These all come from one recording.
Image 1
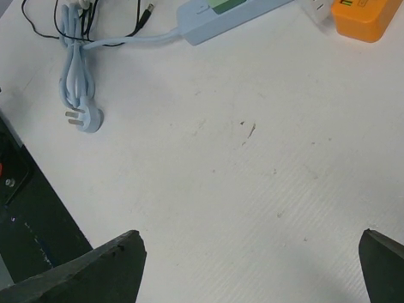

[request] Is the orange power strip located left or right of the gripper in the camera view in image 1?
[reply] Right
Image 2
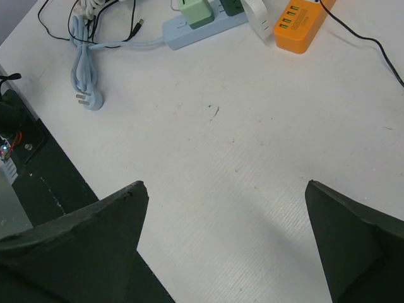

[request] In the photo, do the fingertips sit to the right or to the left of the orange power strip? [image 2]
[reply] Left
